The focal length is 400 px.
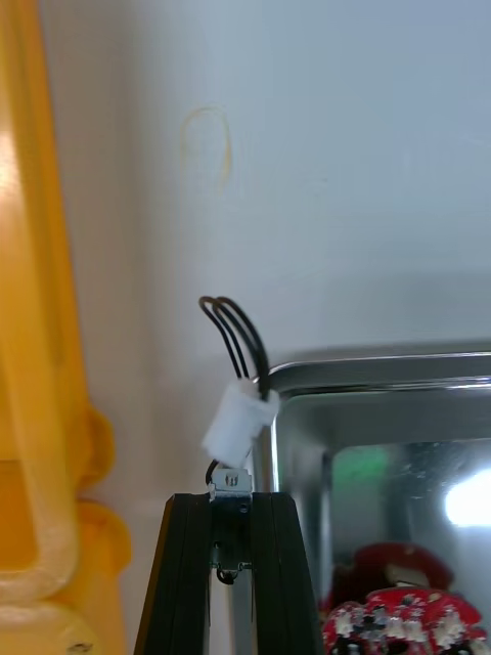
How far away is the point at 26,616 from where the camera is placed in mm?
151

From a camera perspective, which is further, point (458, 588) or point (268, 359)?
point (458, 588)

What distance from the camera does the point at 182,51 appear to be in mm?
168

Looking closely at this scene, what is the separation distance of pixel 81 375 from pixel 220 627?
17.6cm

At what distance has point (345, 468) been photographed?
21.1 cm

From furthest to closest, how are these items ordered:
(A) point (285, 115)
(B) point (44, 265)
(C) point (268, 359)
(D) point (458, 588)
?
1. (D) point (458, 588)
2. (C) point (268, 359)
3. (A) point (285, 115)
4. (B) point (44, 265)

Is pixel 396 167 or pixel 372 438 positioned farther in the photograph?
pixel 372 438

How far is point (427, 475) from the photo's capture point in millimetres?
212

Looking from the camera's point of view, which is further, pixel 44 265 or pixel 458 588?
pixel 458 588

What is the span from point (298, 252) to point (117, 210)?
0.279 ft

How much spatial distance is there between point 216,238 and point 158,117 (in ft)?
0.19

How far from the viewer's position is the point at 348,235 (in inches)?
7.26

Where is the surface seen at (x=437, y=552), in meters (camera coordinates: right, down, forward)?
(0.113, 0.132, 0.223)

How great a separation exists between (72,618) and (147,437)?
0.260ft

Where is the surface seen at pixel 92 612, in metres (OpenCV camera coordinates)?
(-0.060, 0.124, 0.168)

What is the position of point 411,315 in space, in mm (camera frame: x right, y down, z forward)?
(85, -1, 193)

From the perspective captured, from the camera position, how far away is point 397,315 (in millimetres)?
193

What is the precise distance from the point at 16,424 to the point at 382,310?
16.0 cm

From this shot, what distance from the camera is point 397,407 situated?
20.3 centimetres

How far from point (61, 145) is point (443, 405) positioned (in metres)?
0.22

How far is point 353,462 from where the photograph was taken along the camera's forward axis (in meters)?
0.21

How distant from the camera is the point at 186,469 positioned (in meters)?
0.21

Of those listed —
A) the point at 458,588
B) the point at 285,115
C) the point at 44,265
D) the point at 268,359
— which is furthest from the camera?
the point at 458,588
